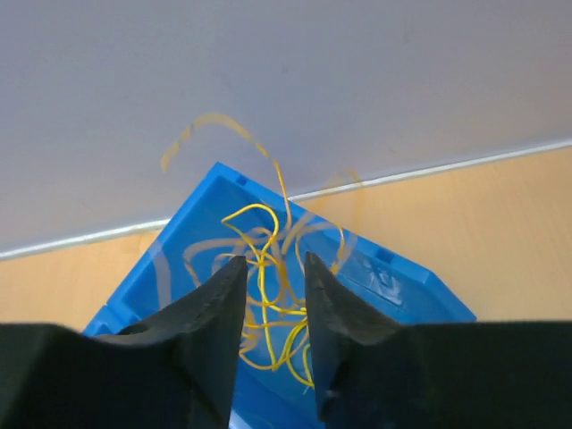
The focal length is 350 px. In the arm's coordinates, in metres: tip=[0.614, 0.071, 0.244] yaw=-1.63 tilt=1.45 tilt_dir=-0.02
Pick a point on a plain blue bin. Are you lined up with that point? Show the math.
Plain blue bin: at (398, 286)
Going straight down, the gripper lands at: (353, 356)
Gap right in the picture ≈ 0.048 m
Gap up in the picture ≈ 0.030 m
Picture right, in the arm's axes = (cos(yaw), sin(yaw)) = (cos(-1.63), sin(-1.63)) = (-0.059, -0.998)
Picture up, in the arm's axes = (-sin(yaw), cos(yaw)) = (0.998, -0.059)
Move = gap right · picture right + gap up · picture up = 0.048 · (-0.059, -0.998) + 0.030 · (0.998, -0.059) = (0.027, -0.050) m
Goal = tip + move = (0.614, 0.071) + (0.027, -0.050) = (0.641, 0.021) m
Length of the move = √(0.027² + (-0.050)²) = 0.057 m
Lined up (within 0.02 m)? 0.057 ≥ 0.02, so no
